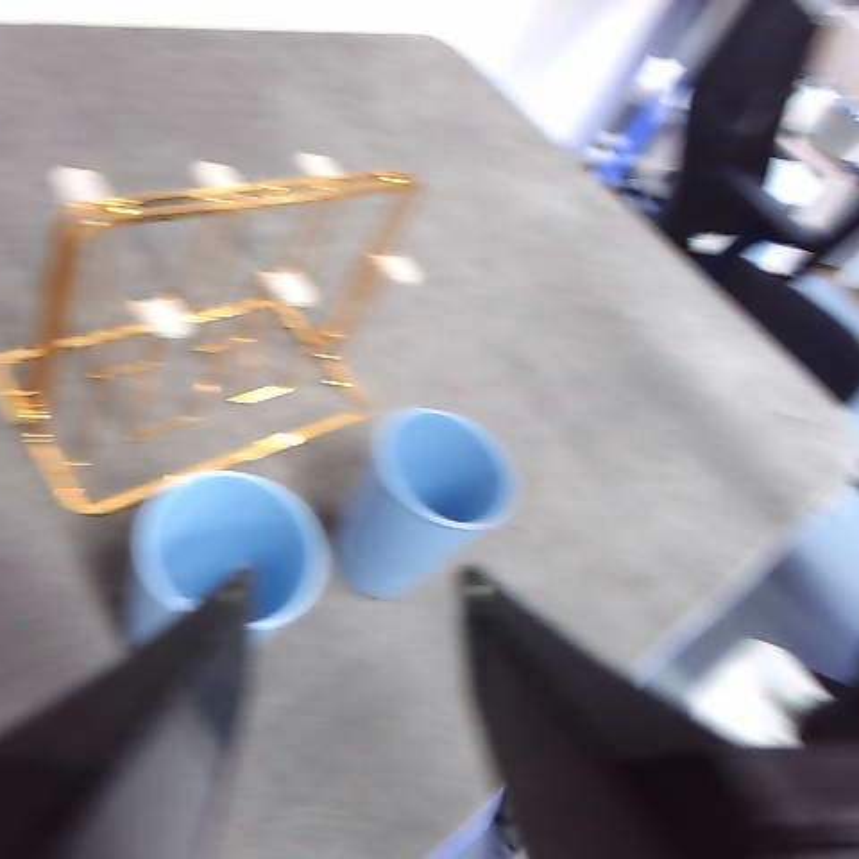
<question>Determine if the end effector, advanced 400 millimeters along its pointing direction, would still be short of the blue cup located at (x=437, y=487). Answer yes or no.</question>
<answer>no</answer>
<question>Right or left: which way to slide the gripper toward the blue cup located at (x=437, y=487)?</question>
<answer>right</answer>
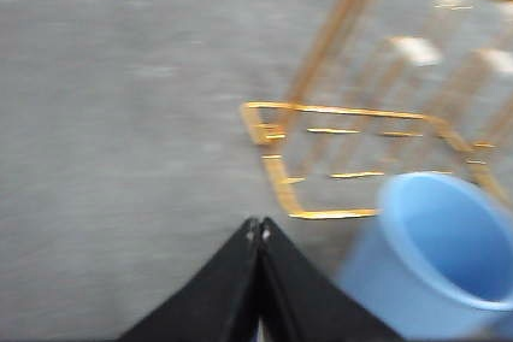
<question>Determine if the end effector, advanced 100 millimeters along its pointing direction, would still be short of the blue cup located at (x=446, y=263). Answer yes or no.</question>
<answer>yes</answer>
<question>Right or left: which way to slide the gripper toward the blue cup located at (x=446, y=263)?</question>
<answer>right</answer>
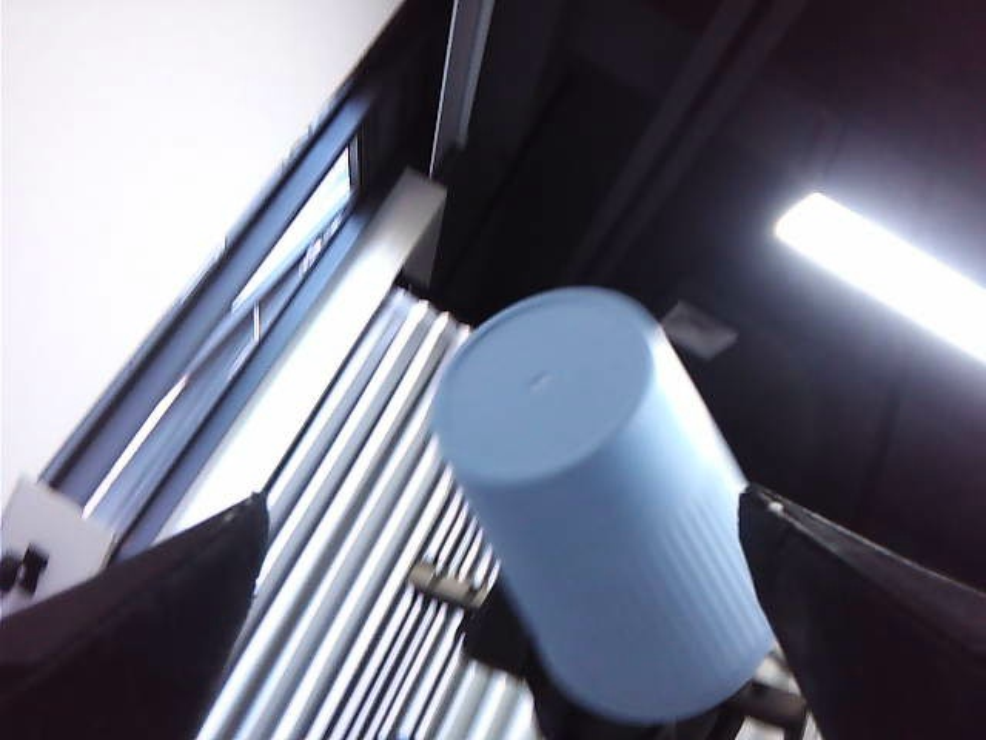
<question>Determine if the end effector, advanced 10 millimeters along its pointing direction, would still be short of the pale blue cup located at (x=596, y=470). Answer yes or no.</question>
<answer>yes</answer>
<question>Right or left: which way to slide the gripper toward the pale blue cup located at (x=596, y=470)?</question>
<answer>right</answer>
